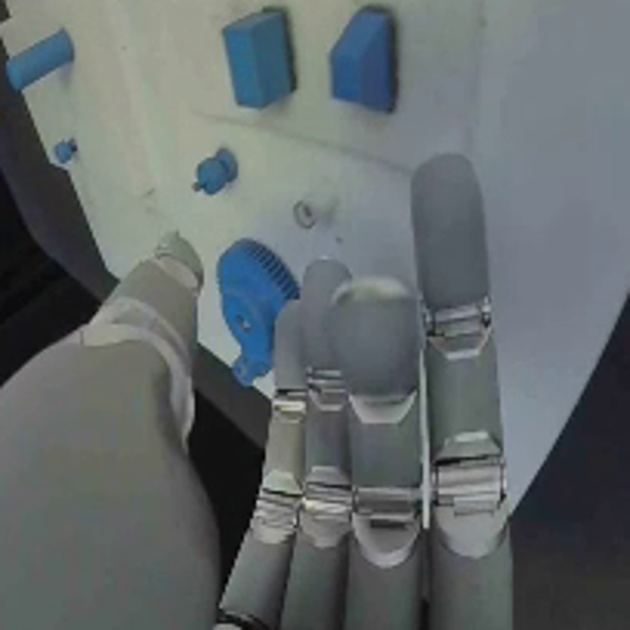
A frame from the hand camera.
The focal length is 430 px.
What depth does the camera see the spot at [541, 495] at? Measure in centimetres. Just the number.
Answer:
16.7
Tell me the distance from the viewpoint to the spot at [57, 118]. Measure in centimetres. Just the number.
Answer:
26.6
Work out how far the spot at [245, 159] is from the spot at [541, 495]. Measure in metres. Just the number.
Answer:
0.171
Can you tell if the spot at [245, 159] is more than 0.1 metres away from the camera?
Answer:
yes
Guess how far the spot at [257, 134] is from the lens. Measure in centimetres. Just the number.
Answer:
16.8
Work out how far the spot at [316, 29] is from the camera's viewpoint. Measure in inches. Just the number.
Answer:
4.8
